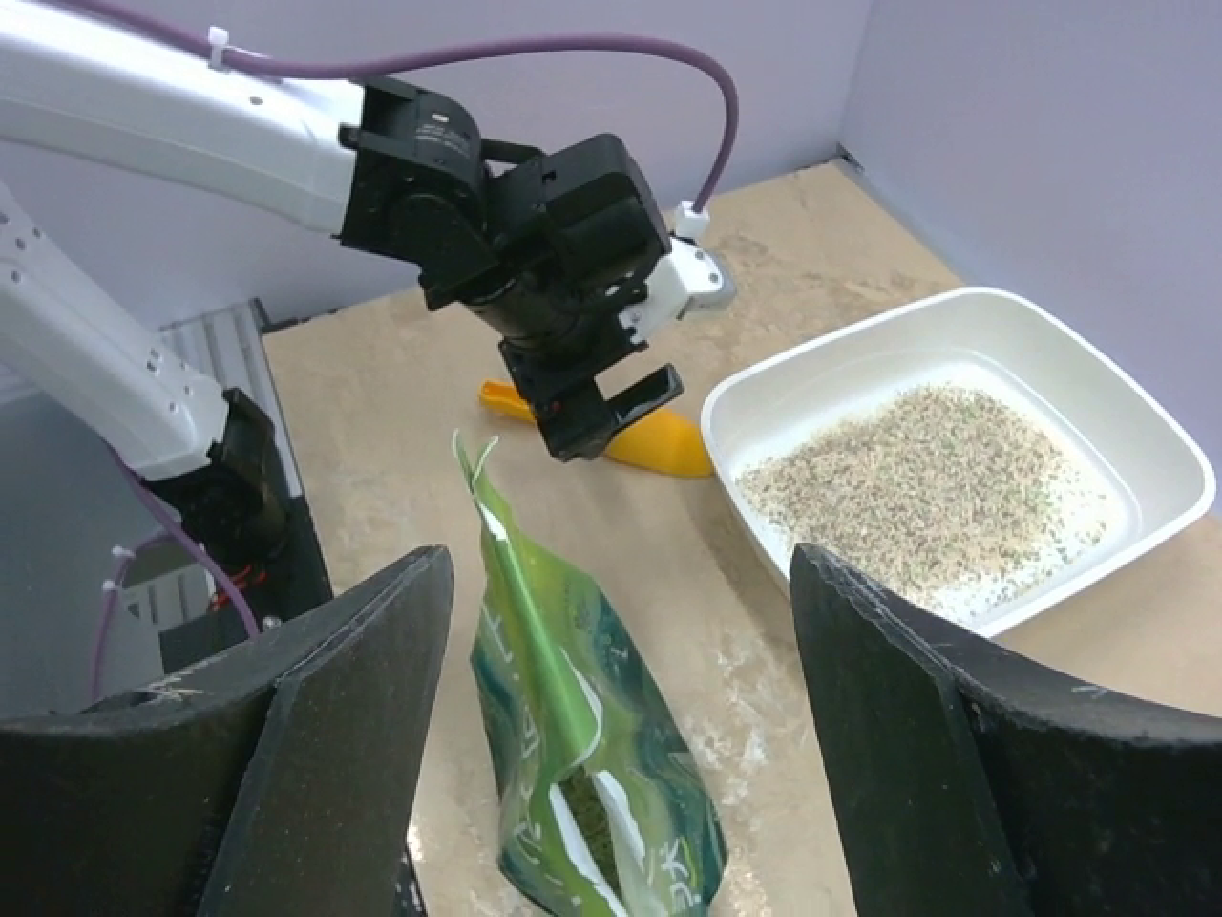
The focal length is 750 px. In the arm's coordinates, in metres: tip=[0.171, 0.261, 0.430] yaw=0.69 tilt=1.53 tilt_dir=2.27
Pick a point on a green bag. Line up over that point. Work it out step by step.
Green bag: pixel (608, 816)
Where the gripper would land: (624, 802)
Offset right in the image ≈ -0.007 m
Offset up in the image ≈ -0.005 m
Image right, in the arm's axes = (cos(yaw), sin(yaw)) = (cos(0.69), sin(0.69)) = (0.771, 0.637)
Image up, in the arm's axes = (-sin(yaw), cos(yaw)) = (-0.637, 0.771)
Move = offset right · image right + offset up · image up = -0.007 · (0.771, 0.637) + (-0.005) · (-0.637, 0.771) = (-0.002, -0.008) m
Target = tip + move = (0.171, 0.261) + (-0.002, -0.008) = (0.169, 0.253) m
Length of the move = √((-0.002)² + (-0.008)²) = 0.008 m
Lined up before moving (within 0.02 m)? 0.008 < 0.02, so yes
